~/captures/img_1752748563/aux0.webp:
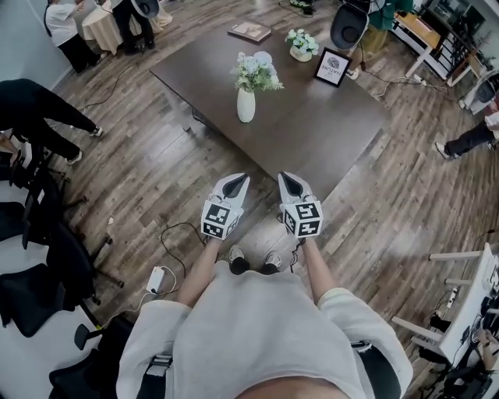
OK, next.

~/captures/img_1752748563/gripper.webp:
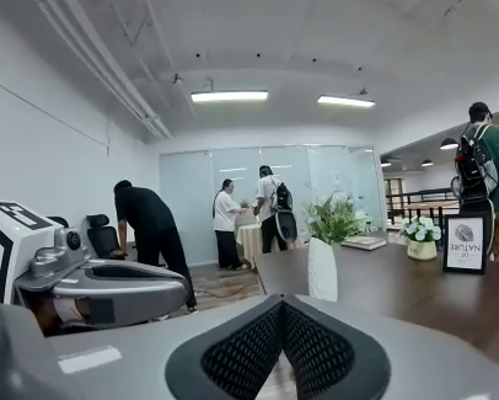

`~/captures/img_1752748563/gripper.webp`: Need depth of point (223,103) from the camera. 3.76 m
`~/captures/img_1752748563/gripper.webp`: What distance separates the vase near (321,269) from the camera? 0.38 m
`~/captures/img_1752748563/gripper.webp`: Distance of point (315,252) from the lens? 0.39 m
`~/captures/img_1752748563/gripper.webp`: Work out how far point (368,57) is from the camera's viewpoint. 2.58 m
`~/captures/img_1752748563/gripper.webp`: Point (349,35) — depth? 2.19 m
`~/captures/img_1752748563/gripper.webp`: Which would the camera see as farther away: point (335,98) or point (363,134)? point (363,134)
